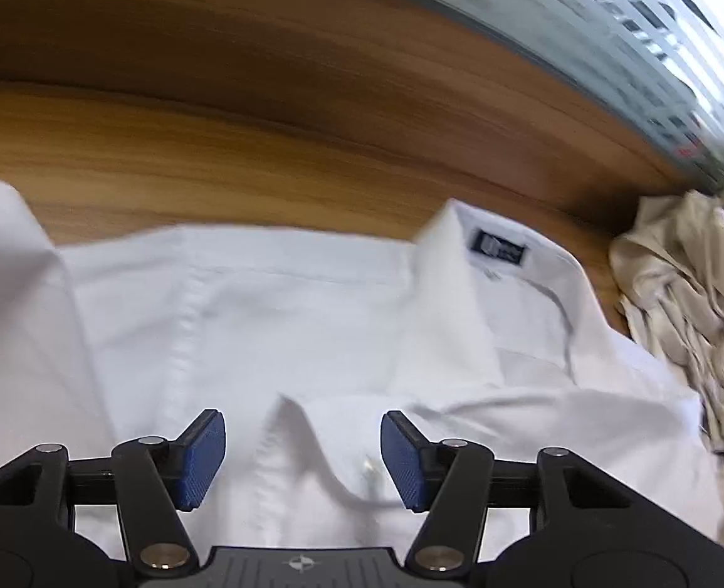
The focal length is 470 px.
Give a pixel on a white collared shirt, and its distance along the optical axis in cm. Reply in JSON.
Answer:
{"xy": [291, 321], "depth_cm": 24.9}

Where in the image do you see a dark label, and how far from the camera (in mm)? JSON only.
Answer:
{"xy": [501, 250], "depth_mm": 372}

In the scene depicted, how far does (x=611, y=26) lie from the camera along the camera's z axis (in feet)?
1.04

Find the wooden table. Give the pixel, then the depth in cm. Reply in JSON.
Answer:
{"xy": [191, 139], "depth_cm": 29.7}

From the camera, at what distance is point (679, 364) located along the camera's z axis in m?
0.45

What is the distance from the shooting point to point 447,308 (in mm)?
282

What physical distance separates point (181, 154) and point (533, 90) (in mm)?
294

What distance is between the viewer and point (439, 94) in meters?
0.36

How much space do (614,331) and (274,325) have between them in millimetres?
335

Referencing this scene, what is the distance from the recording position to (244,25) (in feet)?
0.94

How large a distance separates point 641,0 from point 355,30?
25.5cm

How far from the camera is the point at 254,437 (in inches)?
8.00

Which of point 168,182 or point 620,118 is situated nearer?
point 168,182

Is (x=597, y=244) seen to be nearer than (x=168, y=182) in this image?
No

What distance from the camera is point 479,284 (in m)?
0.34

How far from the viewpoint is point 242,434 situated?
20.2 centimetres

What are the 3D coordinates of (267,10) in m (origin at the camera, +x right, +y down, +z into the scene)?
(-0.060, -0.197, 0.279)

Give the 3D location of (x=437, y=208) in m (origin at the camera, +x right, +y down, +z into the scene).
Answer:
(0.062, -0.069, 0.377)

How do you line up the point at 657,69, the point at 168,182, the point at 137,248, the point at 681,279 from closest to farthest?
1. the point at 137,248
2. the point at 168,182
3. the point at 657,69
4. the point at 681,279

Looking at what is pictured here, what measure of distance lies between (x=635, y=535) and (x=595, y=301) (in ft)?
1.12
